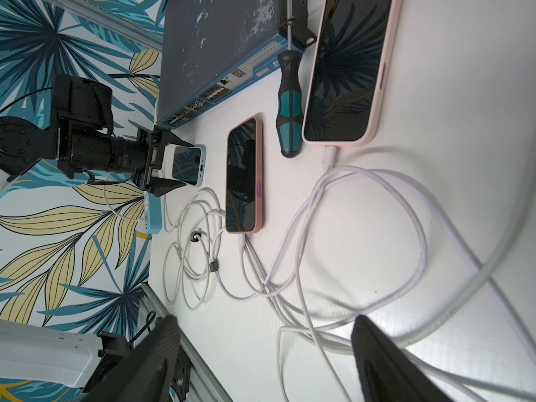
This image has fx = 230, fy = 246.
fingertips to the screwdriver along approach axis	18.5 cm.
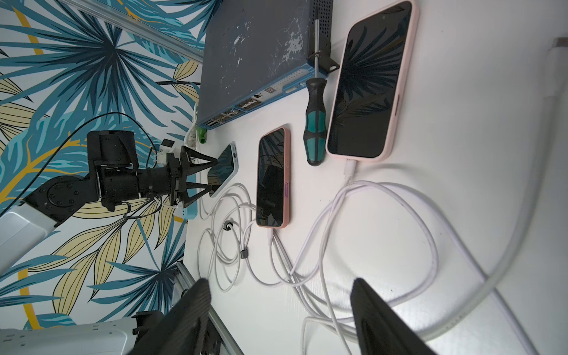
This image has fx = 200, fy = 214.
fingertips to the screwdriver along approach axis	18.0 cm.
